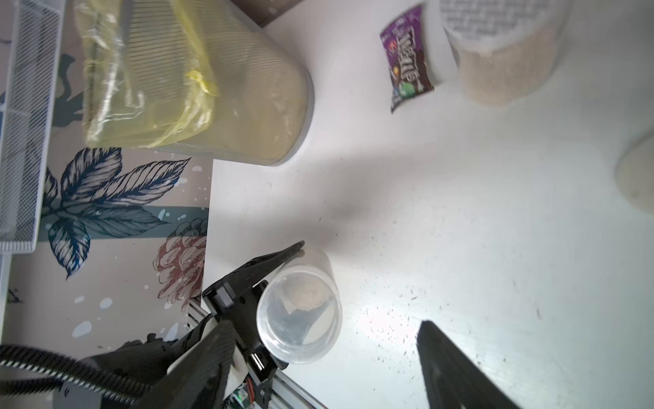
Would it be accurate to say the lid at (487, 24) is farther from the camera than the candy packet at (400, 36)?
no
Pulled directly away from the camera, would the lid lead the way ahead of the candy packet at (400, 36)?
no
